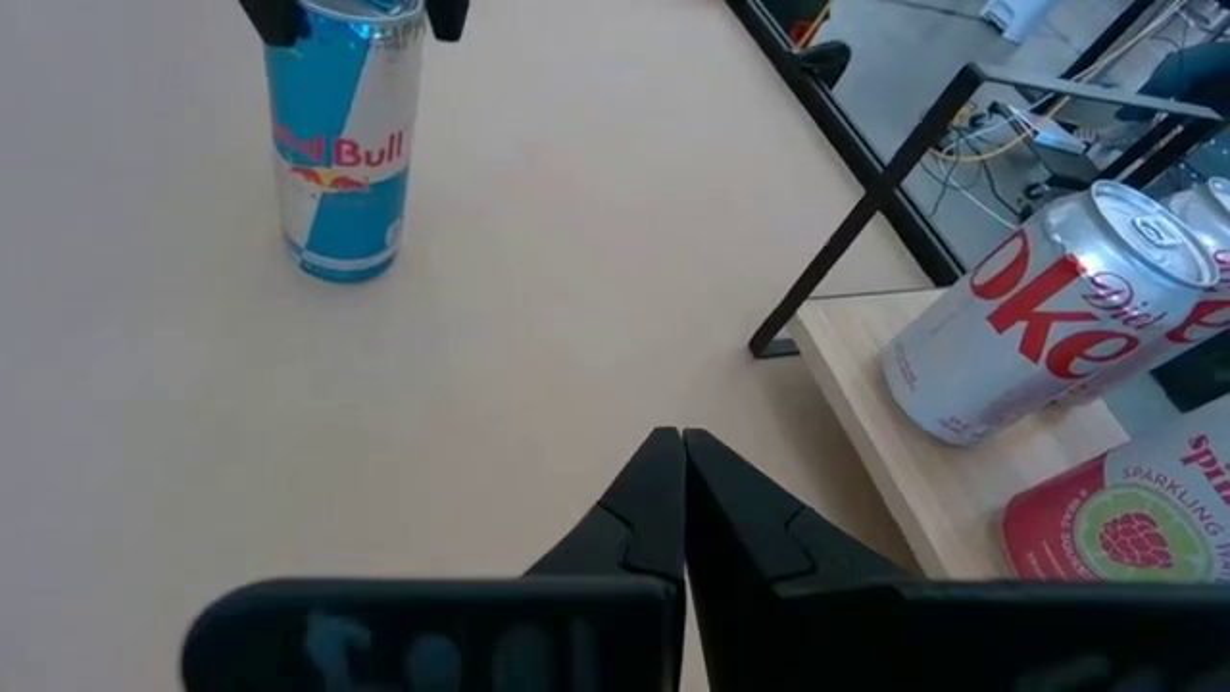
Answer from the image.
distance from the red can @ (1096, 277) to the blue can @ (343, 75) is roughly 287 millimetres
The red can @ (1096, 277) measures 64 millimetres across.
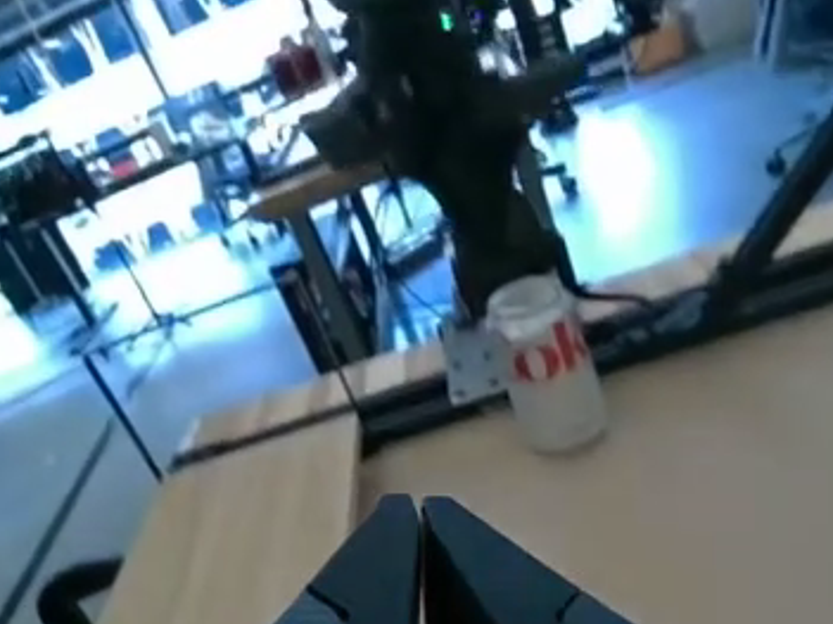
The red-and-silver can @ (530, 309) measures 61 millimetres across.
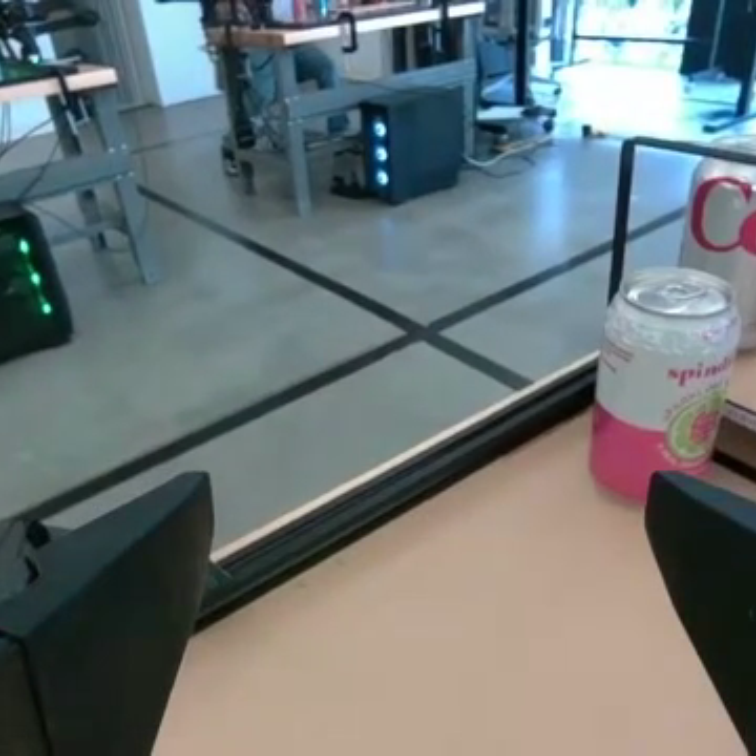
The pink can @ (670, 324) measures 62 millimetres across.
